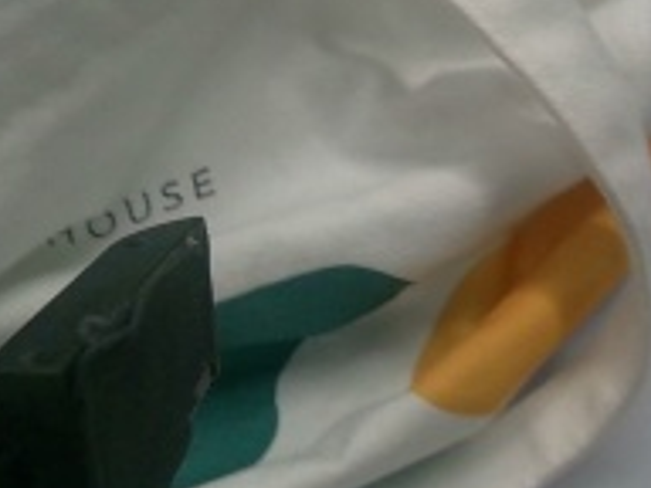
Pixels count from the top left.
viewer distance to the bag near (x=215, y=69) - 20 centimeters
viewer distance to the point at (x=544, y=486) - 17 centimeters
viewer distance to the point at (x=130, y=35) - 18 centimeters
viewer distance to the point at (x=367, y=150) - 20 centimeters
